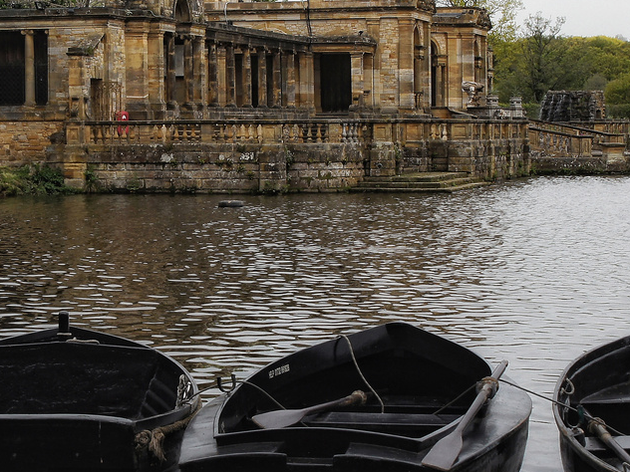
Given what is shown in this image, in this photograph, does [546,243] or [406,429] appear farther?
[546,243]

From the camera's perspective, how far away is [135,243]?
2253 cm

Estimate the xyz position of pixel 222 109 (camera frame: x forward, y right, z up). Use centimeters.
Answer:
(4521, -329, 452)

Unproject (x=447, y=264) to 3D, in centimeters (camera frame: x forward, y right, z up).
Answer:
(1968, 199, -43)

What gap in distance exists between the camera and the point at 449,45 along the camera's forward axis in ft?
206

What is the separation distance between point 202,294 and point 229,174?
62.6 feet

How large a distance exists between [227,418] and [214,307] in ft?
23.8

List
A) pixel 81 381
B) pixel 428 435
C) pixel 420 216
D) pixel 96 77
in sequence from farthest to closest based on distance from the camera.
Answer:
1. pixel 96 77
2. pixel 420 216
3. pixel 81 381
4. pixel 428 435

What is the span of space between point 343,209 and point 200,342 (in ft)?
56.0

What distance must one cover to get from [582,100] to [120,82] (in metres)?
27.4

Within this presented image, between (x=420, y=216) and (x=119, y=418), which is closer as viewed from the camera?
(x=119, y=418)

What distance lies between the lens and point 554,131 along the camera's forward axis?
1897 inches

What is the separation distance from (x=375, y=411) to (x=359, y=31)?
4797cm

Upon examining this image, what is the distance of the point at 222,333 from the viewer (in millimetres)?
13623

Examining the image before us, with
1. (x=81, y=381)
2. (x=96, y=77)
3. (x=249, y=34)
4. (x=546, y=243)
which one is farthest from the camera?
(x=249, y=34)

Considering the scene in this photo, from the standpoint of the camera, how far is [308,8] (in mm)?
55668

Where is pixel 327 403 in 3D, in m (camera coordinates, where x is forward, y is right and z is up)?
(8.33, 0.07, -1.09)

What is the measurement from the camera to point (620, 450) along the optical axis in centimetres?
761

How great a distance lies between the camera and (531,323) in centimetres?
1453

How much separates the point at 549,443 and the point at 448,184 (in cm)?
2710

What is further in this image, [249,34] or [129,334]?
[249,34]

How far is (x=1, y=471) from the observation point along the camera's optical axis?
7.37m

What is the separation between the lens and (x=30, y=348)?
358 inches
